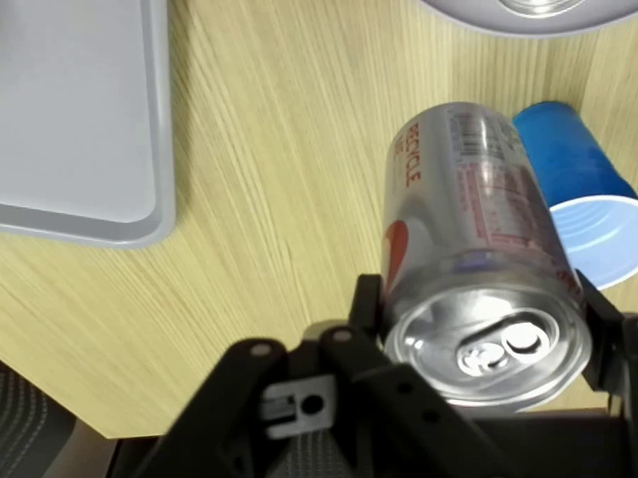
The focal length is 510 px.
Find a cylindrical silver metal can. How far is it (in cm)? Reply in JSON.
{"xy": [481, 240], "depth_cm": 13.6}
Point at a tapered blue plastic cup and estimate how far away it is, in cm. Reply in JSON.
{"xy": [583, 182], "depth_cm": 29.1}
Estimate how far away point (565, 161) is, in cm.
31.2
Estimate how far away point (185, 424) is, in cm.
9.1
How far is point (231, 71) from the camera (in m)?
0.348
